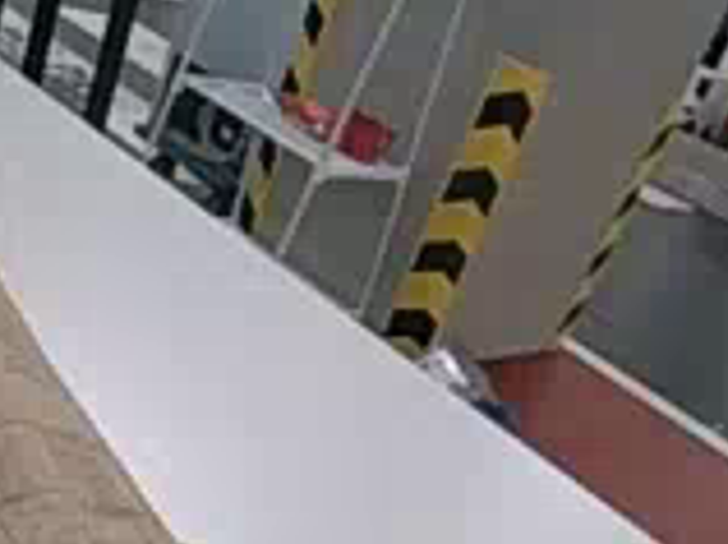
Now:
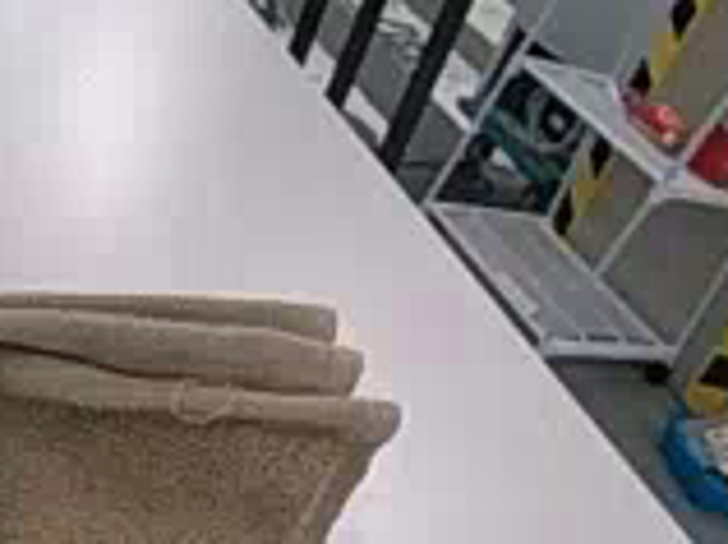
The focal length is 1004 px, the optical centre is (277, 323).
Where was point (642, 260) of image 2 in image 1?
[316, 237]
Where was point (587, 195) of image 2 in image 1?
[262, 194]
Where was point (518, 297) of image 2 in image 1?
hidden
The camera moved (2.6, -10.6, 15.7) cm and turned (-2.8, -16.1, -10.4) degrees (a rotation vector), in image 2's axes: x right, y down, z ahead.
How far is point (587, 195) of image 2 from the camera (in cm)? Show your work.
Same point in image 1: (262, 194)
Lens distortion: small
Corrected for the turn = (262, 194) rotated by (2.8, 16.1, 10.4) degrees = (580, 163)
Shift in y = 163 − 195 = -32 px
Pixels from centre = 163 − 323 = -160 px
Depth = (focal length × move down − pixels from centre × move ahead) / shift = (1004 × (-10.6) − (-160) × 15.7) / (-32) = (-10642.4 − (-2512)) / (-32) = -8130.4 / (-32) = 254.1 cm
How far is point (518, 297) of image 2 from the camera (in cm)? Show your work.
Same point in image 1: hidden, so can't triangulate
Estimated depth ≈ 219.2 cm
